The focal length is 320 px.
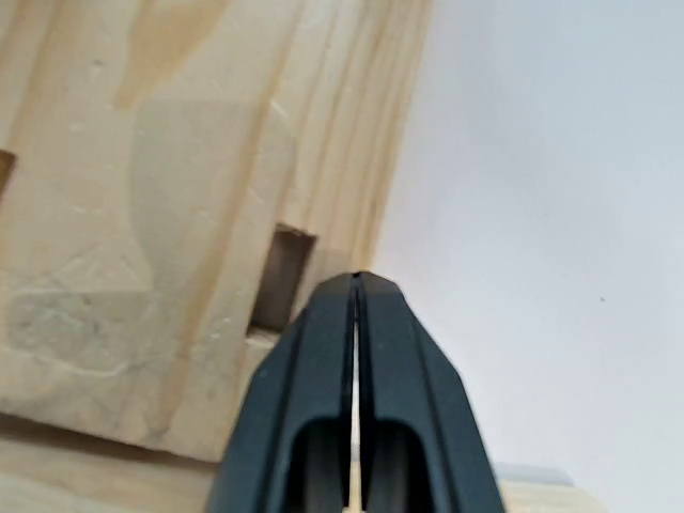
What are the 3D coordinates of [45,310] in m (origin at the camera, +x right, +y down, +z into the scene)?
(-0.079, 0.010, 0.085)

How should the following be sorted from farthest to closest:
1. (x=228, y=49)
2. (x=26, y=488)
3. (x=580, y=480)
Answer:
(x=580, y=480) → (x=228, y=49) → (x=26, y=488)

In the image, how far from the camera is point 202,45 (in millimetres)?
100

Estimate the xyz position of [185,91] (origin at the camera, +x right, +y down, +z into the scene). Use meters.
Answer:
(-0.048, -0.054, 0.097)

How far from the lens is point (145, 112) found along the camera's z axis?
95 mm

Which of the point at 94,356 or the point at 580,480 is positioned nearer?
the point at 94,356

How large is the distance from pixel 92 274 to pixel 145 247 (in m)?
0.015

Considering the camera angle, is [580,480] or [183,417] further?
[580,480]

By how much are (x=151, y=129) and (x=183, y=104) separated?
1.2cm

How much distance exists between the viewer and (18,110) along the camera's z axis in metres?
0.088

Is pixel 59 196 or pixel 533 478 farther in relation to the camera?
pixel 533 478

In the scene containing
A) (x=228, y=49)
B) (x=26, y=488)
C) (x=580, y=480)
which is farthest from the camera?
(x=580, y=480)

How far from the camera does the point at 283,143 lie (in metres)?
0.101

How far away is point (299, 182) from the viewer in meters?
0.101

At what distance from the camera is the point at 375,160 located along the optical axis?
11.0 centimetres

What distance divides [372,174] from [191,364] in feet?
0.265

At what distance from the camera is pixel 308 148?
10.2cm

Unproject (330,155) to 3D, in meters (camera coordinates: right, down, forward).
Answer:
(-0.005, -0.037, 0.104)

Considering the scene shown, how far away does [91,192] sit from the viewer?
0.089 m

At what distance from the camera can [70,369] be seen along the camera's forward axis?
8.5 centimetres

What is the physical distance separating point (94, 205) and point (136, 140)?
0.022m

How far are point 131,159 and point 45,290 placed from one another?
1.64 inches

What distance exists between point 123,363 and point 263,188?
62 millimetres
